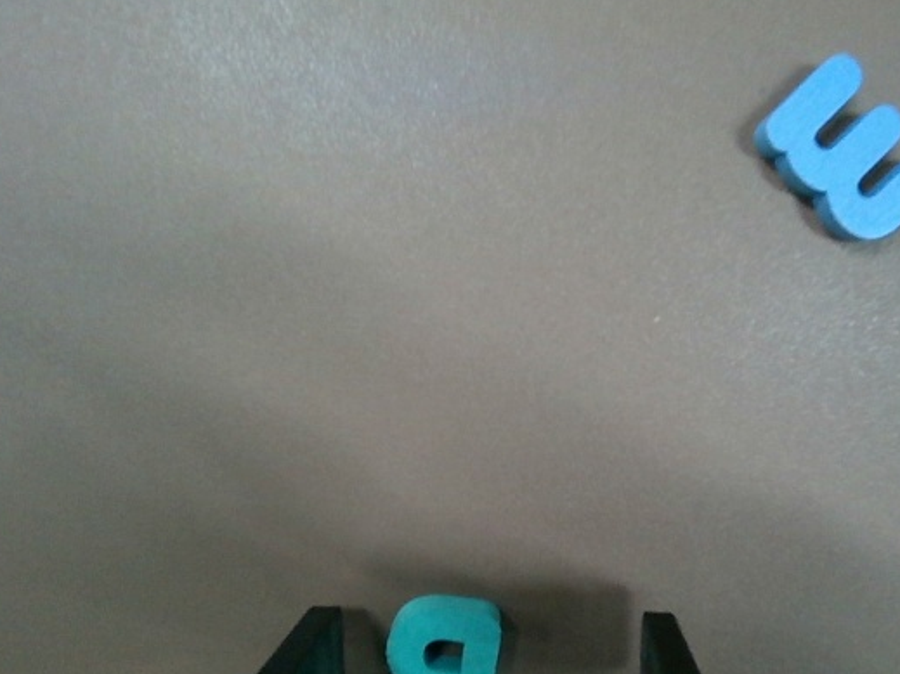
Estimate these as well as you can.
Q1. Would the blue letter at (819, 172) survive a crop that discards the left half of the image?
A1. yes

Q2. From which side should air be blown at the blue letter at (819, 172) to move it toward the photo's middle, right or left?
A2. right

